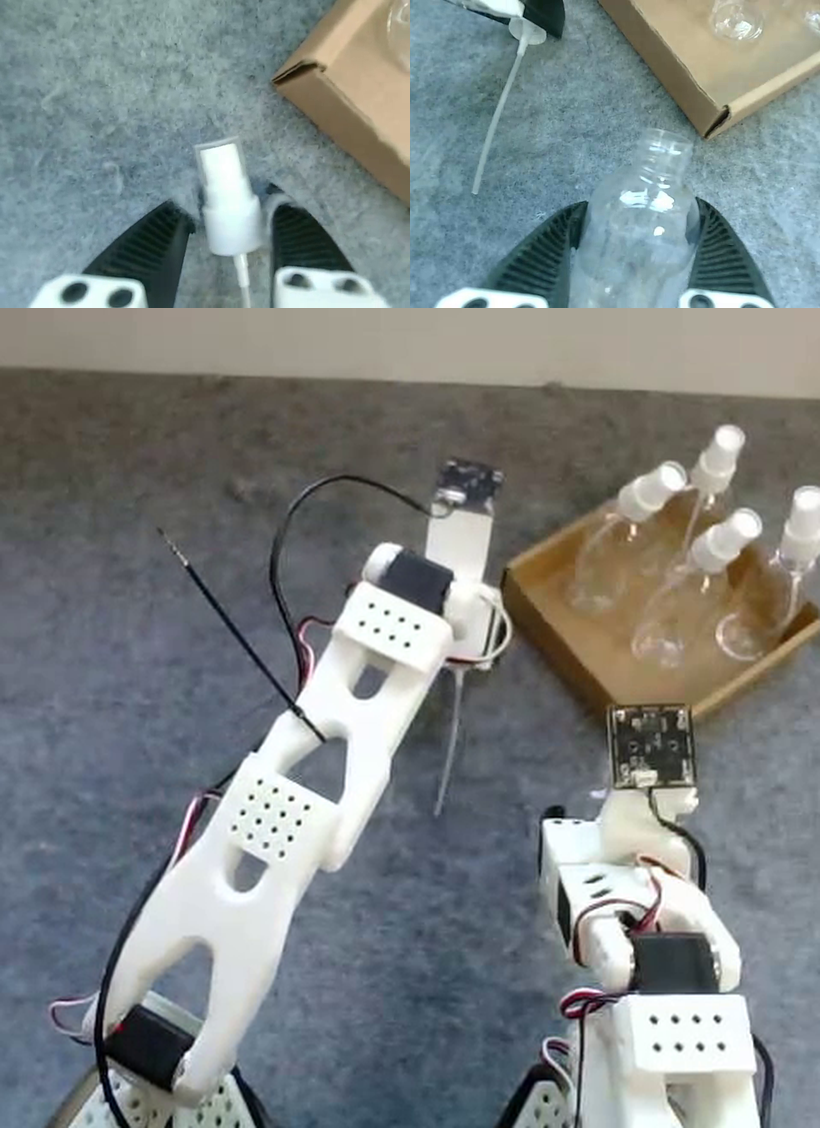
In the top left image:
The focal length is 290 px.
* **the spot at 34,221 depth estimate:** 5 in
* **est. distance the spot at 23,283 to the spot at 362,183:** 6 in
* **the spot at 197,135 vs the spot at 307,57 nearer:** The spot at 307,57
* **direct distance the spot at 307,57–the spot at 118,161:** 3 in
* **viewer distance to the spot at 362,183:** 5 in
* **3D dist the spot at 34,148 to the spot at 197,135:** 3 in
